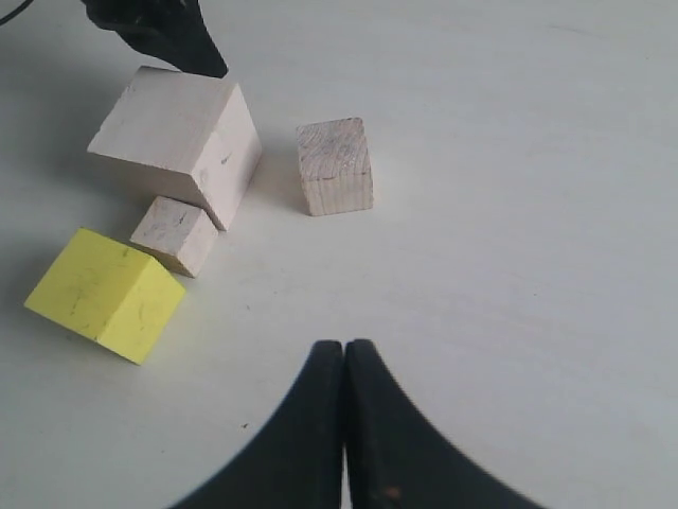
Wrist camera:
**Question:** Nudge the yellow cube at pixel column 107, row 291 a little leftward in the picture: are the tiny wood cube at pixel column 335, row 169 and the yellow cube at pixel column 107, row 291 then closer together or further apart?
**Answer:** further apart

**Question:** Suppose the yellow cube at pixel column 107, row 291 stays put and the tiny wood cube at pixel column 335, row 169 gets nudged away from it. Seen from the camera, does the tiny wood cube at pixel column 335, row 169 slide left or right?
**Answer:** right

